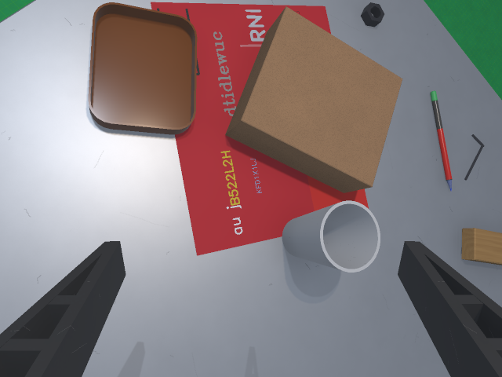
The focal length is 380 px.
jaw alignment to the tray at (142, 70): Left: 11.8 centimetres, up: 1.7 centimetres.
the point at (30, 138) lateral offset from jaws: Left: 21.1 centimetres.
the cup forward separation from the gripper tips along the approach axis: 23.6 centimetres.
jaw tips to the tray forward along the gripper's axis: 30.8 centimetres.
